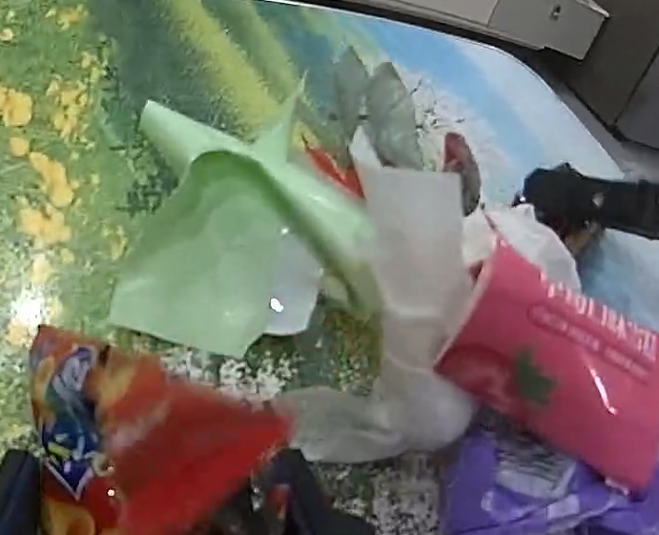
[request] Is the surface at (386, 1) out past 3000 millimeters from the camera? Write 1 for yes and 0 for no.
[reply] 0
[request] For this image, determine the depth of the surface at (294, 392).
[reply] approx. 165 millimeters
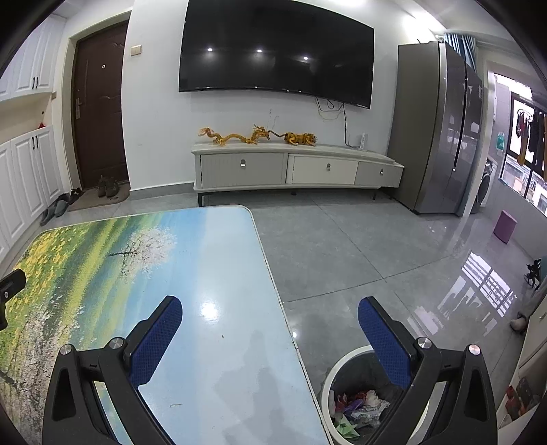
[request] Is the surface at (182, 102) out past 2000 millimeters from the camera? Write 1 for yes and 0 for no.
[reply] 0
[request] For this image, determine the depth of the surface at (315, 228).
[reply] approx. 1298 millimeters
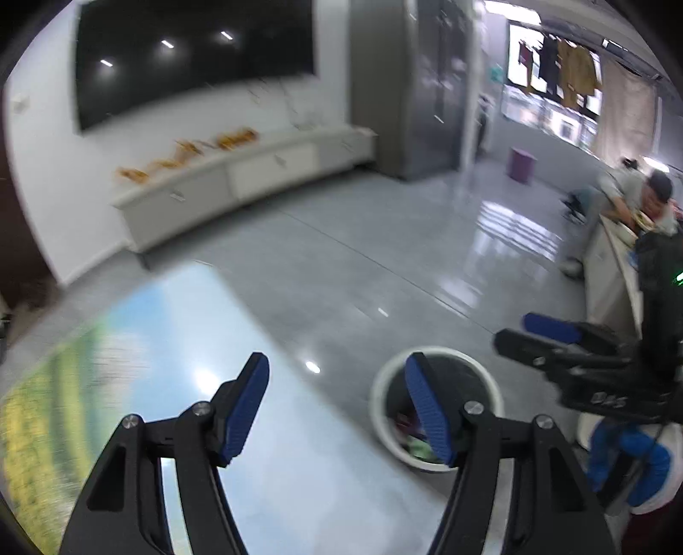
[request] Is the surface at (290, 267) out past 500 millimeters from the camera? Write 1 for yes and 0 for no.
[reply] 1
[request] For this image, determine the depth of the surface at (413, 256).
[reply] approx. 1196 millimeters
